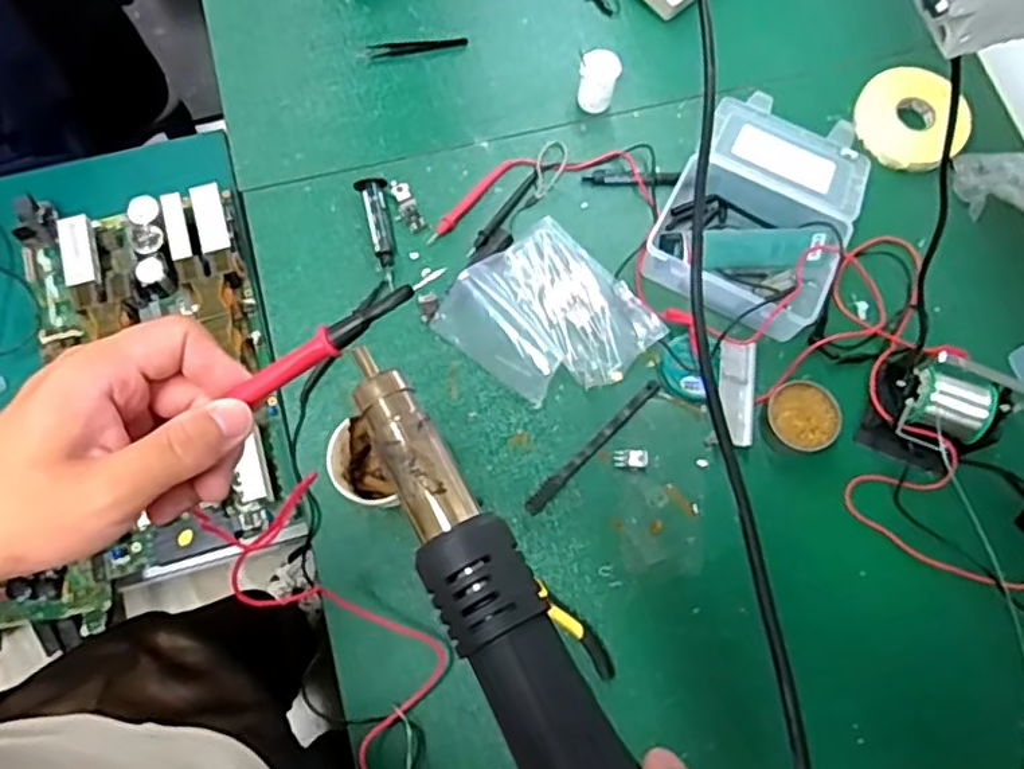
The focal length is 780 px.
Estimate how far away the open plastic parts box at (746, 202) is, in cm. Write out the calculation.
Endpoints: (846, 121), (750, 329)
True size: about 22.3 cm
Size in the image = sqrt((846 - 750)^2 + (329 - 121)^2) = 229 px
Depth = focal length * true size / size in the image = 780 * 22.3 / 229 = 76.0 cm
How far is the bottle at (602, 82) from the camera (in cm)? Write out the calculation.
Endpoints: (607, 49), (586, 113)
True size: about 6.9 cm
Size in the image = sqrt((607 - 586)^2 + (113 - 49)^2) = 67 px
Depth = focal length * true size / size in the image = 780 * 6.9 / 67 = 80.3 cm
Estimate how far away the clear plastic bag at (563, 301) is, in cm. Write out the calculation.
Endpoints: (483, 259), (618, 382)
True size: about 17.0 cm
Size in the image = sqrt((618 - 483)^2 + (382 - 259)^2) = 183 px
Depth = focal length * true size / size in the image = 780 * 17.0 / 183 = 72.5 cm
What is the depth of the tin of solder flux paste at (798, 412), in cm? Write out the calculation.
Endpoints: (765, 417), (842, 417)
True size: about 7.0 cm
Size in the image = 842 - 765 = 77 px
Depth = focal length * true size / size in the image = 780 * 7.0 / 77 = 70.9 cm
